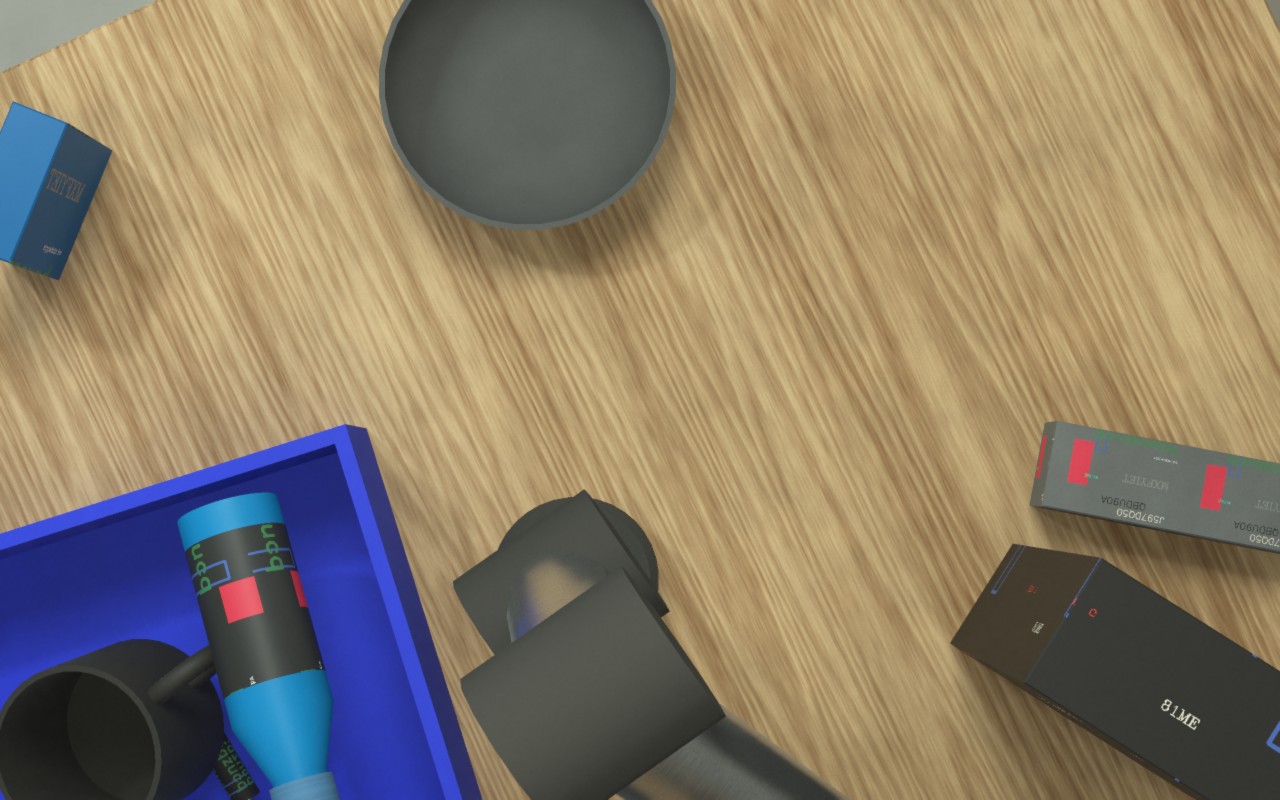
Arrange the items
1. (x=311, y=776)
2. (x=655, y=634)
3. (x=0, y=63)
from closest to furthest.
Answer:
(x=655, y=634) < (x=311, y=776) < (x=0, y=63)

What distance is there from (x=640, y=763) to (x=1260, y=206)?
0.536 meters

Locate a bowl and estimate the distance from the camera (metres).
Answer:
(527,103), 1.098 metres

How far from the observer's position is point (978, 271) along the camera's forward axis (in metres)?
1.096

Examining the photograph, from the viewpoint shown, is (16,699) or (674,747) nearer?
(674,747)

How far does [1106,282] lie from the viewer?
3.593 feet

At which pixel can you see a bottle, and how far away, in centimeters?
(263, 641), 98.1 centimeters

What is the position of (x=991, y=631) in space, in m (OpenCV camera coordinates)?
(0.164, 0.108, 1.000)

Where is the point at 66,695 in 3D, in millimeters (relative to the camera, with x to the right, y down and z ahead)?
(-288, 148, 1076)

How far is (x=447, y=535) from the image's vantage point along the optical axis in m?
1.093

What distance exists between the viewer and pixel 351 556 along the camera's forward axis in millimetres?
1090

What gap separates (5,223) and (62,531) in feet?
0.490

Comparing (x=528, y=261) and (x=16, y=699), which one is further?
(x=528, y=261)

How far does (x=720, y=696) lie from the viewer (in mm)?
1089

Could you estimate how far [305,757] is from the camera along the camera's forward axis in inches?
38.56

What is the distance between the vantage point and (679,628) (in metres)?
1.090

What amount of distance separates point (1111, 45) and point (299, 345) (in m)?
0.444

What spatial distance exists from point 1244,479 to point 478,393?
385 mm

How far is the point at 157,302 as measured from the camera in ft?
3.606
